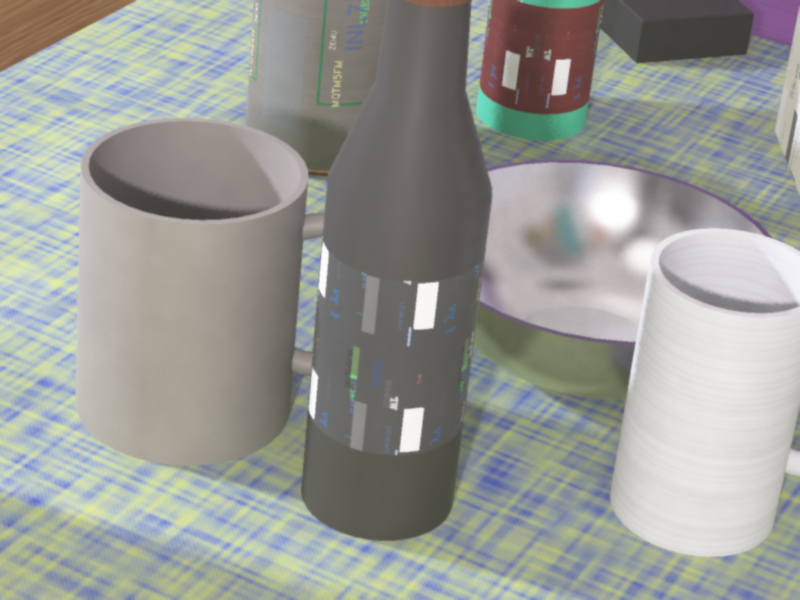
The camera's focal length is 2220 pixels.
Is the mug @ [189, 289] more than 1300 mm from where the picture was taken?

No.

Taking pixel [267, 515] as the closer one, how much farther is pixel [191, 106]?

How much farther pixel [191, 106] is than pixel [267, 515] from the camera: 297 mm.

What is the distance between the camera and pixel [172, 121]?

By my estimate, pixel [172, 121] is 889 mm from the camera.

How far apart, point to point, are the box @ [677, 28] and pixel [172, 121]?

The direct distance between the box @ [677, 28] and pixel [172, 121] works out to 439 mm.

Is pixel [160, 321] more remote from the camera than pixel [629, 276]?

No.

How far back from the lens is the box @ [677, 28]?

The range from the camera to the box @ [677, 28] is 1243 mm.

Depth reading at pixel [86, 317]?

Relative to the camera, pixel [86, 317] sits at a depth of 866 mm.

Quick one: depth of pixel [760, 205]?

Pixel [760, 205] is at a depth of 1112 mm.

